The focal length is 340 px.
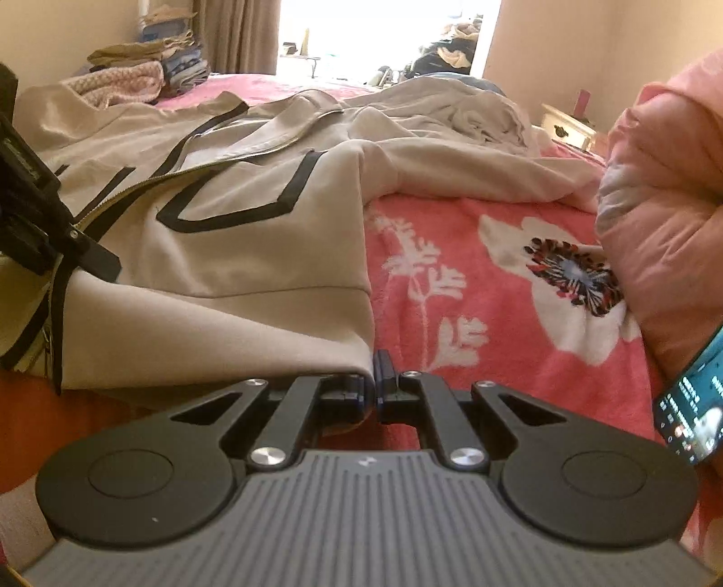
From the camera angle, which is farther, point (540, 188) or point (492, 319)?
point (540, 188)

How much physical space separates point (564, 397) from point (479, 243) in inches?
5.68

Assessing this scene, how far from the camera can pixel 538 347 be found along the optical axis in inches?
7.22

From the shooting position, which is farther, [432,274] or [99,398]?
[432,274]

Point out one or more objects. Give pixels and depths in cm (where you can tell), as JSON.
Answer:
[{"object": "pink sleeve", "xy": [669, 216]}, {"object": "pink floral blanket", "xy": [474, 289], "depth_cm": 21.3}, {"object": "phone", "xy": [695, 406]}, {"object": "beige zip-up jacket", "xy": [252, 253], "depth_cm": 18.4}]

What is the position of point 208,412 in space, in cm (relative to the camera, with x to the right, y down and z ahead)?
(-4.1, 3.0, 7.5)

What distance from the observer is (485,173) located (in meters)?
0.329

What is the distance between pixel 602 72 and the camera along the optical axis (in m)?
1.306

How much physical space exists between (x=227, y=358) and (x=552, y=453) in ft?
0.331

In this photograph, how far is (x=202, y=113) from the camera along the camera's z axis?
1.355 feet

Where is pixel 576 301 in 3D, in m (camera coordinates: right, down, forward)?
(0.160, 0.006, 0.223)

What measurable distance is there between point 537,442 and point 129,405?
0.147 metres

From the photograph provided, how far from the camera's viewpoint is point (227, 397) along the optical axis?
0.081 metres

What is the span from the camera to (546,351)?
0.181 m

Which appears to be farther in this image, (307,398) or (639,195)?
(639,195)

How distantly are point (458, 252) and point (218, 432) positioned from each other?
0.715ft

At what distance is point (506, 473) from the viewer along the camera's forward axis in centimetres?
5.1

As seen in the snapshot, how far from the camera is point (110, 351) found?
0.334ft
